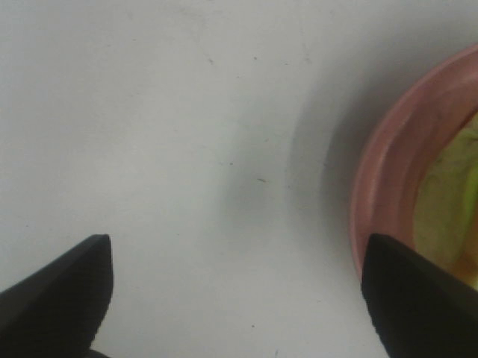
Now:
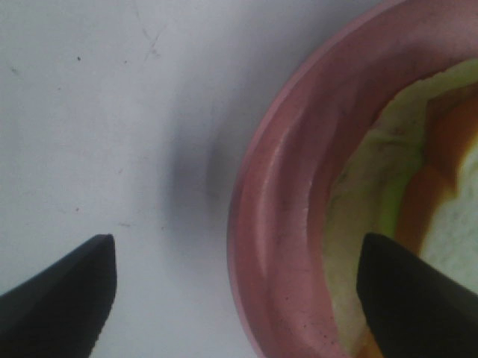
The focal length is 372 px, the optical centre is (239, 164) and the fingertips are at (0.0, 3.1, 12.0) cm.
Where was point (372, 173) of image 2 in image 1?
[461, 160]
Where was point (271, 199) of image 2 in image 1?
[378, 182]
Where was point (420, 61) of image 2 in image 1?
out of view
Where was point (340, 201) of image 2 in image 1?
[433, 179]
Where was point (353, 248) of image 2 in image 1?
[442, 216]
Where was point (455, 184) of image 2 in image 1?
out of view
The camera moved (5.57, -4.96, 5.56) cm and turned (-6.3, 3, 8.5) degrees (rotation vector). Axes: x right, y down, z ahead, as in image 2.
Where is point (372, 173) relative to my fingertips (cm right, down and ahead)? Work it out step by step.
In image 1: (461, 160)
Lens distortion: small
With the camera's turn undone = (461, 160) rotated by (6.3, -3, -8.5) degrees = (432, 89)
Parallax in y = 89 − 173 = -84 px
Pixels from centre = 89 − 164 = -75 px
Depth = (focal length × move down − pixels from centre × move ahead) ÷ parallax = (372 × (-4.96) − (-75) × 5.56) ÷ (-84) = (-1845.12 − (-417)) ÷ (-84) = -1428.12 ÷ (-84) = 17.0 cm
Right of the camera = (x − centre x) × depth ÷ focal length = (372 − 239) × 17.0 ÷ 372 = 6.1 cm
Down from the camera = (y − centre y) × depth ÷ focal length = (173 − 164) × 17.0 ÷ 372 = 0.4 cm
From the fingertips = (right, down, depth) − fingertips = (6.1, 0.4, 17.0) − (0.0, 3.1, 12.0) = (6.1, -2.7, 5.0) cm
Between the fingers? no
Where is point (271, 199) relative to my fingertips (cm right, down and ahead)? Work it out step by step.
In image 1: (378, 182)
Lens distortion: small
With the camera's turn undone = (378, 182) rotated by (6.3, -3, -8.5) degrees = (355, 122)
Parallax in x = 355 − 271 = 84 px
Pixels from centre = 355 − 239 = 116 px
Depth = (focal length × move right − pixels from centre × move ahead) ÷ parallax = (372 × 5.57 − 116 × 5.56) ÷ 84 = (2072.04 − 644.96) ÷ 84 = 1427.08 ÷ 84 = 17.0 cm
Right of the camera = (x − centre x) × depth ÷ focal length = (271 − 239) × 17.0 ÷ 372 = 1.5 cm
Down from the camera = (y − centre y) × depth ÷ focal length = (199 − 164) × 17.0 ÷ 372 = 1.6 cm
From the fingertips = (right, down, depth) − fingertips = (1.5, 1.6, 17.0) − (0.0, 3.1, 12.0) = (1.5, -1.5, 5.0) cm
Between the fingers? no
